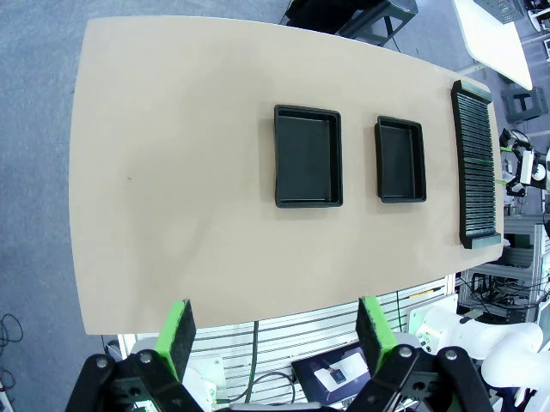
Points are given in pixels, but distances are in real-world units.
Euclidean distance the spot at (x=315, y=224) to the spot at (x=180, y=290): 0.29 m
depth of the spot at (x=65, y=57): 1.13 m
the spot at (x=366, y=128) depth value: 0.65 m
viewer distance to the spot at (x=344, y=33): 1.61 m
estimated depth of the spot at (x=315, y=224): 0.61 m
the spot at (x=344, y=33) → the spot at (x=50, y=335) length: 2.29 m
the spot at (x=77, y=20) vs the spot at (x=180, y=290) nearer: the spot at (x=180, y=290)
